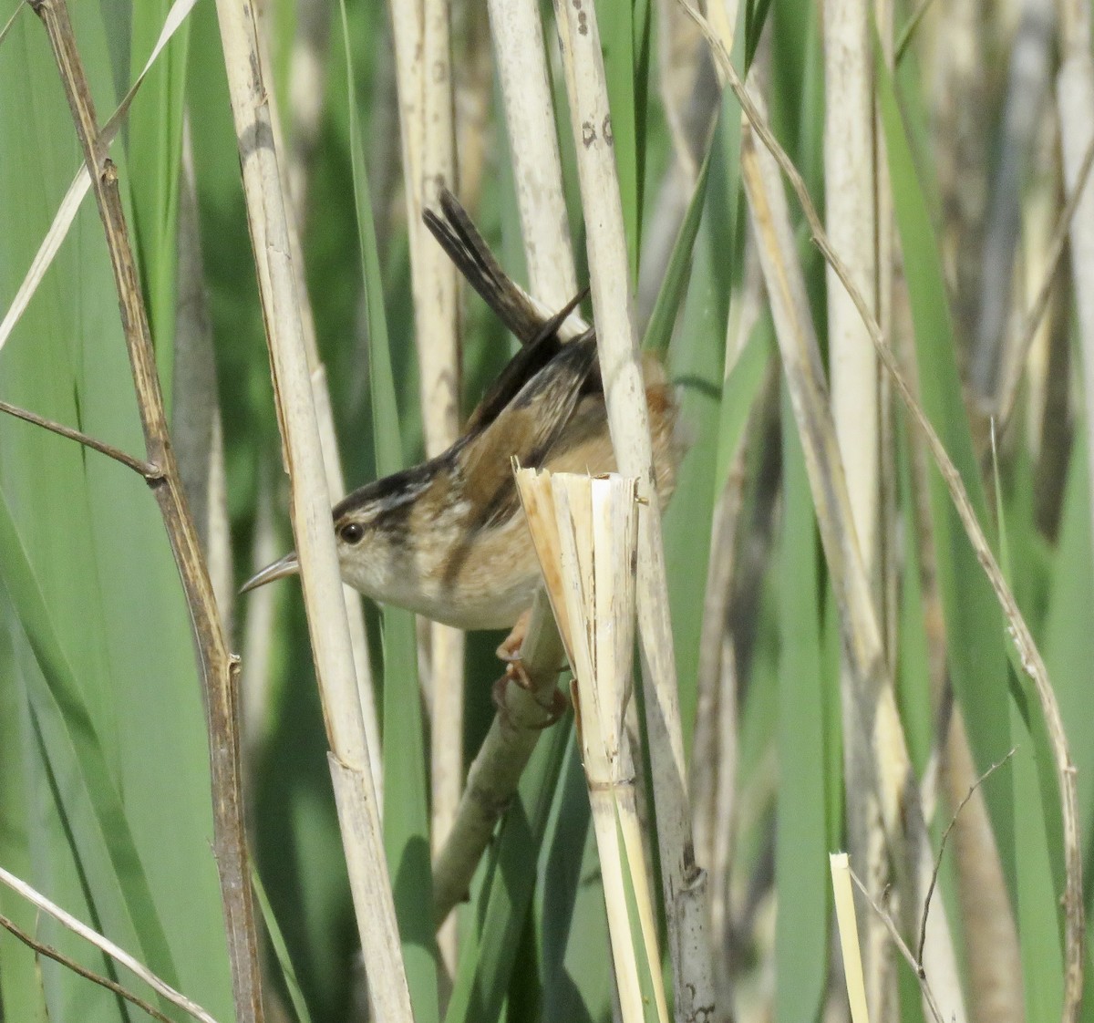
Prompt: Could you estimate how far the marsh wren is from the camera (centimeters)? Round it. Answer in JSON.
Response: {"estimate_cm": 46}

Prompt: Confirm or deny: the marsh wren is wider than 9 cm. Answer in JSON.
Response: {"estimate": false}

